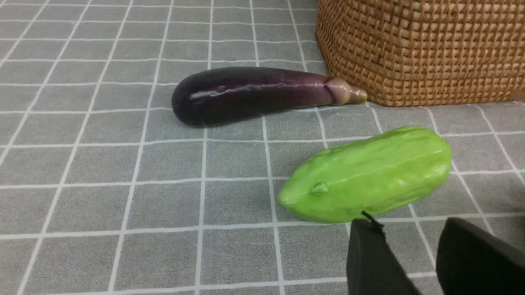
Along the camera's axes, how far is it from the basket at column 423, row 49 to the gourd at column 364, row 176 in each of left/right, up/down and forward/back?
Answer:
Left 6.9 cm, down 9.8 cm, back 8.1 cm
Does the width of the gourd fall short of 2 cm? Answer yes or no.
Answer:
No
